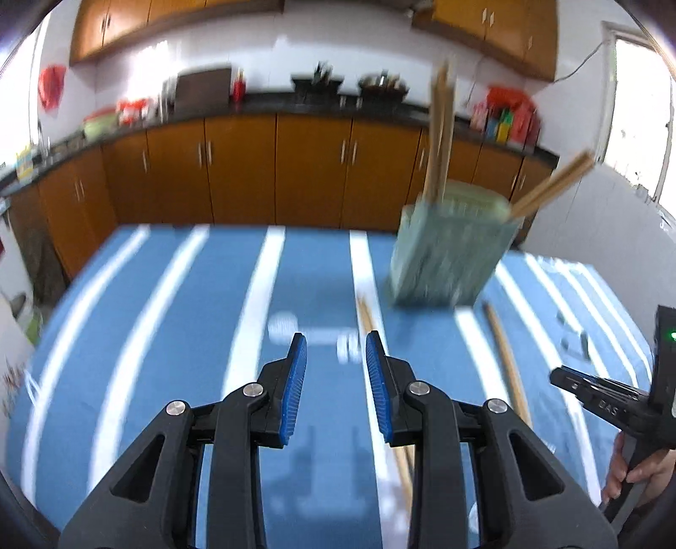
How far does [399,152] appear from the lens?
127.2 centimetres

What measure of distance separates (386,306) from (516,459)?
269 mm

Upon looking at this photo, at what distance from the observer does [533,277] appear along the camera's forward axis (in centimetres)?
41.1

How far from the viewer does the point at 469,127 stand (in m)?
1.628

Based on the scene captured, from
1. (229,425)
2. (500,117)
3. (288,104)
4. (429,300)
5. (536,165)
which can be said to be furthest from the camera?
(500,117)

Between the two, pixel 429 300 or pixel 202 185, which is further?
pixel 202 185

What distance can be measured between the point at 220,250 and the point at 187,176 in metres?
1.176

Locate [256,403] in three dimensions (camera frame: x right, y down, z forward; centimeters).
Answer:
(-2.5, 4.0, 7.1)

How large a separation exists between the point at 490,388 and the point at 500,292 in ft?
0.615

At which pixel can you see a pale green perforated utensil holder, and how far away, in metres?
[450, 249], 0.254 metres

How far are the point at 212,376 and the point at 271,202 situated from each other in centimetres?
129.8

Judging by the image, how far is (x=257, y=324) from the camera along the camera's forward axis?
0.272 meters

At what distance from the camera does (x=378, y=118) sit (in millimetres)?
1144

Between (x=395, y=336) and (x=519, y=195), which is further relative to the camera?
(x=519, y=195)

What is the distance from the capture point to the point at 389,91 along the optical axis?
3.934ft

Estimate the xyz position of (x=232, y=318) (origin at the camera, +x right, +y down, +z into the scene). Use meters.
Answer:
(-0.118, 0.049, 0.274)

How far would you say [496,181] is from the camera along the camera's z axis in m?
1.400

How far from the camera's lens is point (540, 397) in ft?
0.707

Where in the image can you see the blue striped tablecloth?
[169, 317]
